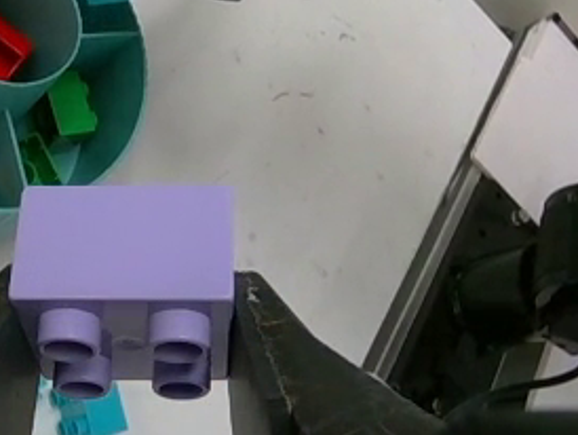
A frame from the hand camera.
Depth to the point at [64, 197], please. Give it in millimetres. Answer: Looks like 122 mm.
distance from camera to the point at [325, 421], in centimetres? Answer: Roughly 8.1 cm.
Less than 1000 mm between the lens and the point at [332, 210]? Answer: yes
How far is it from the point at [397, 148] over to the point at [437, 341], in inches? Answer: Close to 5.4 in.
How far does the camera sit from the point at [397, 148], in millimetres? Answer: Depth: 605 mm.
